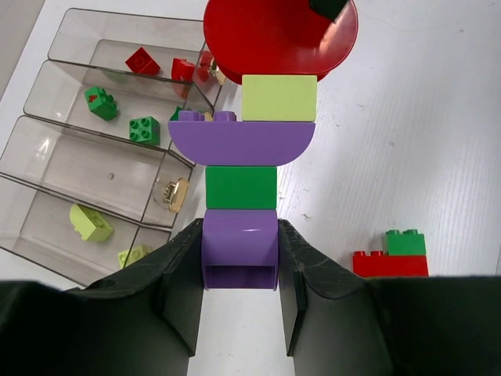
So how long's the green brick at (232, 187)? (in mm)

31 mm

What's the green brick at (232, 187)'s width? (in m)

0.018 m

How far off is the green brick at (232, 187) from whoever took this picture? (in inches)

5.4 in

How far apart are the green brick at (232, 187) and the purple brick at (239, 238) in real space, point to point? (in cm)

2.3 cm

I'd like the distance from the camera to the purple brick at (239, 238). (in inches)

5.0 in

